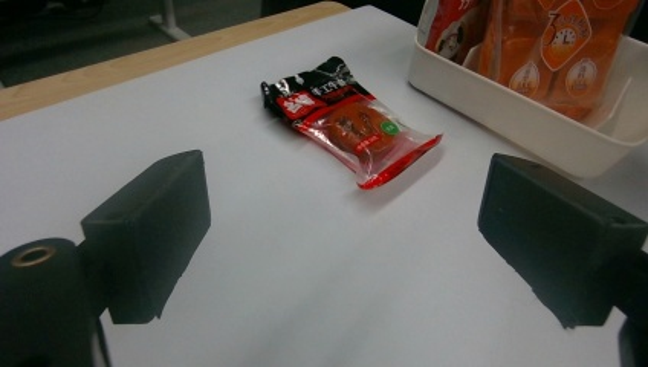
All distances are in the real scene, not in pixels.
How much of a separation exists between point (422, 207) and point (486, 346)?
4.16 inches

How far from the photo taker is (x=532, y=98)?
32.3cm

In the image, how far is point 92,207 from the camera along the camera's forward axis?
0.218 metres

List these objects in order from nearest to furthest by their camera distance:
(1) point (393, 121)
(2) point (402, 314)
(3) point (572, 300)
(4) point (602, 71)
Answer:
(3) point (572, 300), (2) point (402, 314), (1) point (393, 121), (4) point (602, 71)

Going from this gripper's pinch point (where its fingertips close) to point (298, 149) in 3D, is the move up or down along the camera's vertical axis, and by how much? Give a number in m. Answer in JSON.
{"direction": "up", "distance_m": 0.025}

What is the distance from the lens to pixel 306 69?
1.232 ft

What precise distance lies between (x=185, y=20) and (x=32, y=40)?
2.160ft

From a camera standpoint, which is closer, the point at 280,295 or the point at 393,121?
the point at 280,295

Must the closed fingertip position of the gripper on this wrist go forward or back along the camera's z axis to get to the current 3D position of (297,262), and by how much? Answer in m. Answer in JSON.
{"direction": "forward", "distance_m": 0.108}

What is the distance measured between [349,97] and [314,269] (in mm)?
181

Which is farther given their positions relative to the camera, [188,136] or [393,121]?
[393,121]

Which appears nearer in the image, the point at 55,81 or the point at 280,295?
the point at 280,295

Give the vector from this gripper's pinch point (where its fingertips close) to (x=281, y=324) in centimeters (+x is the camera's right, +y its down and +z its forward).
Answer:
(-2.9, 8.5, 8.0)

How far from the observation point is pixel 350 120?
0.291 meters

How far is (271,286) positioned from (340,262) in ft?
0.157

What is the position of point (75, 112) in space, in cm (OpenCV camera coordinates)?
(-20.6, -5.9, 27.3)

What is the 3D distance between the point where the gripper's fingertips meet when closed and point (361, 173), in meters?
0.156

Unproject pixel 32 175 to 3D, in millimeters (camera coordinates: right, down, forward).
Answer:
(-201, -6, 226)

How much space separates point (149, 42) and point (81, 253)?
1800 millimetres

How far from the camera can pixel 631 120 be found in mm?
339

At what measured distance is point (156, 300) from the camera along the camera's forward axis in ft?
0.231

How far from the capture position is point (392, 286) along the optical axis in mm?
215

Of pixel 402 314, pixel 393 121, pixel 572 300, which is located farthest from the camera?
pixel 393 121

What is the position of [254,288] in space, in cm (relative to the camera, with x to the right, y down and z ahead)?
(-4.2, 6.3, 20.0)

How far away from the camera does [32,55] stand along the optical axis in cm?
134.3

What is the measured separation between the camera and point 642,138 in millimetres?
279

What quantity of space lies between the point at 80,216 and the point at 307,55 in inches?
11.38
